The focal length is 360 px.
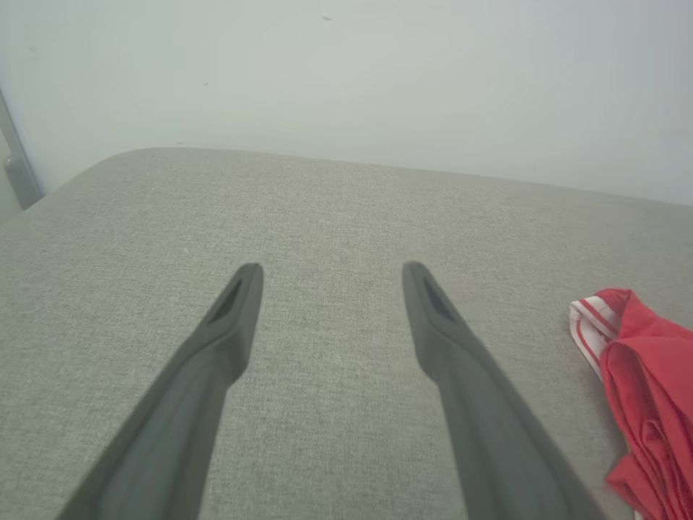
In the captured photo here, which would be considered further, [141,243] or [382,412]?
[141,243]

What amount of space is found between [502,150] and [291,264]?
1.730ft

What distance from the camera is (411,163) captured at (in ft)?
2.177

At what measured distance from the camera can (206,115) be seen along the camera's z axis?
0.630 meters

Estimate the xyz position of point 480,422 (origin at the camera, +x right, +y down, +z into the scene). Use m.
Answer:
(0.024, 0.029, 0.064)

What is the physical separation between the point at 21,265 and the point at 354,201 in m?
0.298

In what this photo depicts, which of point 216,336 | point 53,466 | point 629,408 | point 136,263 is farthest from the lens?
point 136,263

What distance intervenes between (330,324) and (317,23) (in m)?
0.509

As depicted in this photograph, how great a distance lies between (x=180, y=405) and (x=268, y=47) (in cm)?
62.9

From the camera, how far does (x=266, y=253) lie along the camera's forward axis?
298 millimetres

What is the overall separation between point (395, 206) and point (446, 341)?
31.2 centimetres

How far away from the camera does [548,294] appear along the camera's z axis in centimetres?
28.9

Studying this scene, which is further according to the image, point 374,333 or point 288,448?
point 374,333

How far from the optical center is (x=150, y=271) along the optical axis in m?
0.271

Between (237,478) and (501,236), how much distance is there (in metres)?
0.302

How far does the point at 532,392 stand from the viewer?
0.728 ft

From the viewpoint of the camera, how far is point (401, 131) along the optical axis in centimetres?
63.1

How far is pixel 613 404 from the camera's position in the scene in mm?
206

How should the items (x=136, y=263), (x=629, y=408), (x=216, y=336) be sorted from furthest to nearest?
(x=136, y=263) > (x=629, y=408) > (x=216, y=336)

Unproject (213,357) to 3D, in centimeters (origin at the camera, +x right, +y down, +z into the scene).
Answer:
(-2.7, 2.0, 7.2)

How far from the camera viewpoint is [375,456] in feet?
0.621

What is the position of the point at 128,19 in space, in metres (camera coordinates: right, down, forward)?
(-0.352, -0.388, 0.542)

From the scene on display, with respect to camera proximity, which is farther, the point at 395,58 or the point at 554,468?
the point at 395,58
